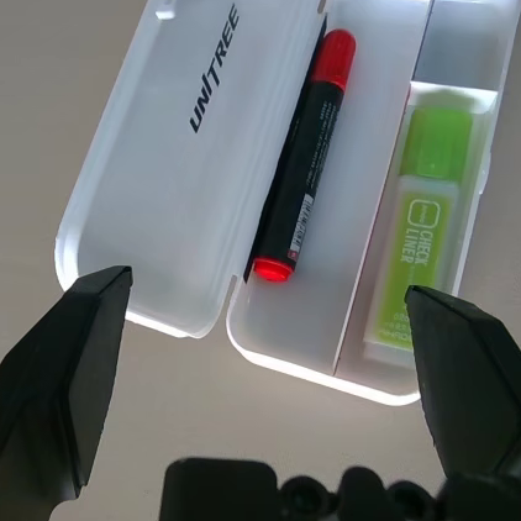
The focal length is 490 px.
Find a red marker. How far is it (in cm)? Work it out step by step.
Location: (303, 161)
Edge pixels: (283, 148), (324, 160)
Span in pixels = sqrt((324 - 283)^2 + (160 - 148)^2) = 43 px
True span ≈ 2.0 cm
Depth = focal length * true span / span in pixels = 490 * 2.0 / 43 = 22.8 cm
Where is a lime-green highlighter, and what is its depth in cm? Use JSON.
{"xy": [417, 219], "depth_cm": 20.2}
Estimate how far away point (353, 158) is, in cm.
22.1
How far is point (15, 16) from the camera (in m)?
0.326
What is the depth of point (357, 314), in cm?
20.3
